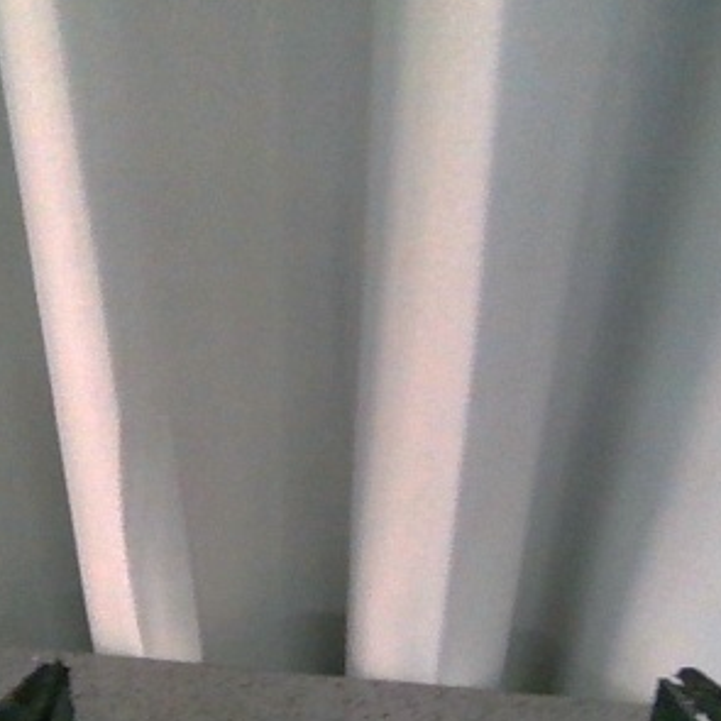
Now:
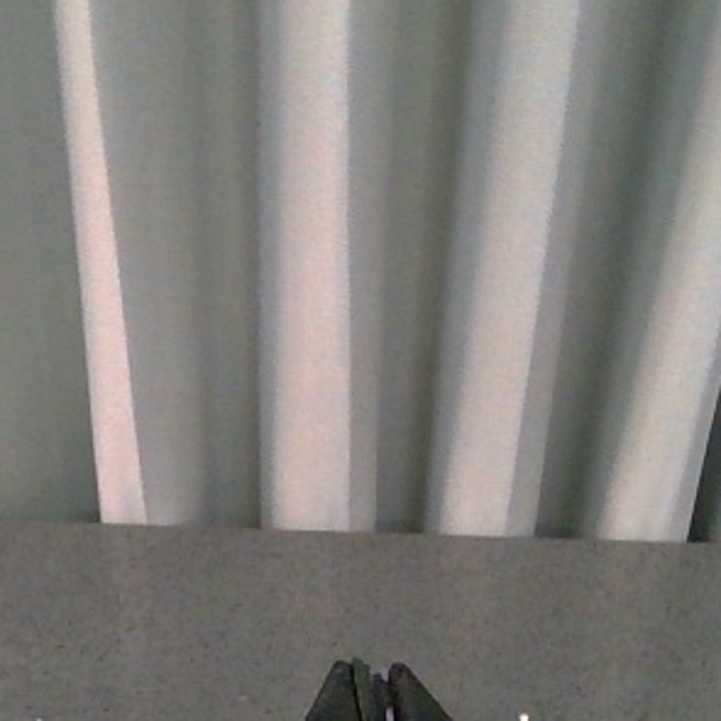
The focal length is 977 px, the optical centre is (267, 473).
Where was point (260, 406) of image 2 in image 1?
[625, 509]
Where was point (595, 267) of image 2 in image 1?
out of view
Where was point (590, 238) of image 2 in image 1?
out of view
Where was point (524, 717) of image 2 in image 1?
out of view
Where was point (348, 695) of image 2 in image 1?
on the gripper
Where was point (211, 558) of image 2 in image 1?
out of view
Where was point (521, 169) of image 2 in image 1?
out of view
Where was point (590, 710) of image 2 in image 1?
out of view
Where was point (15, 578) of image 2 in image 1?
out of view
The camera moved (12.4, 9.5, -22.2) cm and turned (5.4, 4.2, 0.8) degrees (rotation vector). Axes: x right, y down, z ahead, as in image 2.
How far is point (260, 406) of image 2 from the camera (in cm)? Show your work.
Same point in image 1: (625, 509)
Lens distortion: small
Without the rotation = (625, 509) rotated by (-5.4, -4.2, -0.8) degrees = (549, 595)
Disparity in x = 549 − 260 = 289 px
Pixels from centre = 549 − 267 = 282 px
Depth = (focal length × move right − pixels from centre × move ahead) / disparity = (977 × 12.4 − 282 × (-22.2)) / 289 = (12114.8 − (-6260.4)) / 289 = 18375.2 / 289 = 63.6 cm
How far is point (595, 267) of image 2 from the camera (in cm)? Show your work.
Same point in image 1: out of view, so can't triangulate
Estimated depth ≈ 57.6 cm
